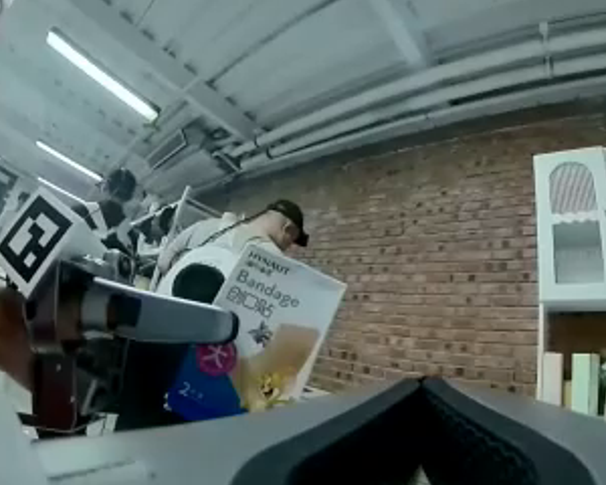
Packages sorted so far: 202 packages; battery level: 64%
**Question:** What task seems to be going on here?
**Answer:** Handling a box of bandages

**Question:** Give me the direct distance from point (485,15) to the box at (273,322).
**Answer:** 201 cm.

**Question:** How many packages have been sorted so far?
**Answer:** So far, 202 packages have been sorted.

**Question:** Point (342,389) and the box at (273,322): which of them is farther from the lens?
**Answer:** Point (342,389).

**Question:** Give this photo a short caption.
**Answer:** Gripper view of a brick-walled workspace

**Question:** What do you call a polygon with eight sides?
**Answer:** An octagon

**Question:** Which is farther out, point (227,122) or point (318,374)?
**Answer:** Point (227,122).

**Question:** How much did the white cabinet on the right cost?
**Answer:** Can't tell from the photo

